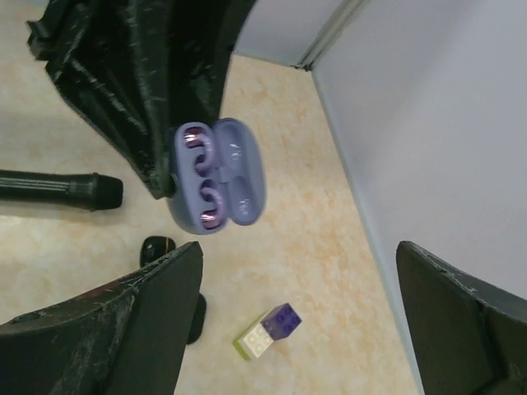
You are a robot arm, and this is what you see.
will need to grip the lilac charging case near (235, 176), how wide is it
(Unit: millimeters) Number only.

48

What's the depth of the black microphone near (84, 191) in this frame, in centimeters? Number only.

42.4

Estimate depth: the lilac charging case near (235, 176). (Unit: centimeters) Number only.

20.1

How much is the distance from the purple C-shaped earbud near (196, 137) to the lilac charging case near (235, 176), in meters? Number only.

0.029

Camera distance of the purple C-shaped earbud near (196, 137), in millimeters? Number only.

192

